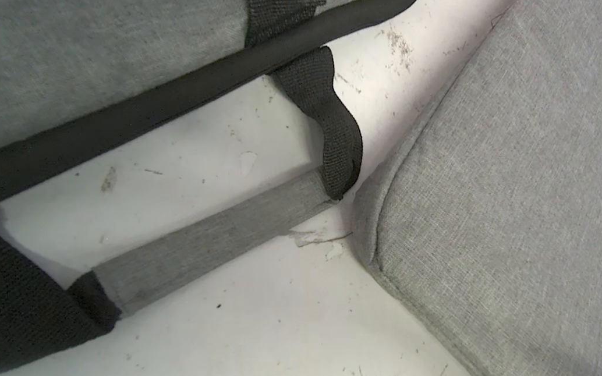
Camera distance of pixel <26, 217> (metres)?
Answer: 0.147 m.
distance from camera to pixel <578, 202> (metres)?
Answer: 0.234 m.
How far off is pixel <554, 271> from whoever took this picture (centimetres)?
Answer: 21.0 cm.
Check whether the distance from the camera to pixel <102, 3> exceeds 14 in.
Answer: No.
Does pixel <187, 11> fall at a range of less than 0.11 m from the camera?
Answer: No.
